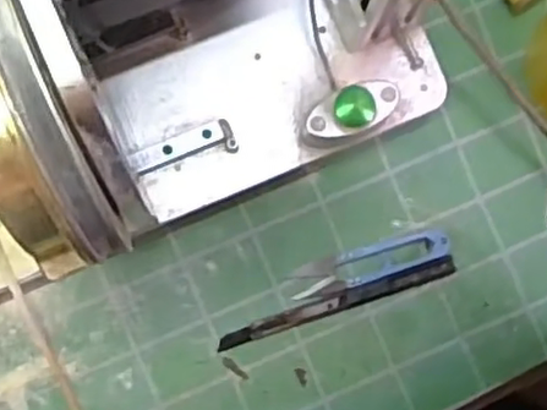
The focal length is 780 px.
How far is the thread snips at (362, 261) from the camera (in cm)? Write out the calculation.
Edge pixels: (292, 298), (452, 252)
True span parallel to the image plane ≈ 10.4 cm
Span in pixels = sqrt((452 - 292)^2 + (298 - 252)^2) = 166 px
Distance from the camera = focal length * true span / span in pixels = 780 * 10.4 / 166 = 48.9 cm
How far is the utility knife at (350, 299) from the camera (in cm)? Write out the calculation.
Edge pixels: (219, 341), (453, 263)
True span parallel to the image plane ≈ 15.5 cm
Span in pixels = sqrt((453 - 219)^2 + (341 - 263)^2) = 247 px
Distance from the camera = focal length * true span / span in pixels = 780 * 15.5 / 247 = 48.9 cm
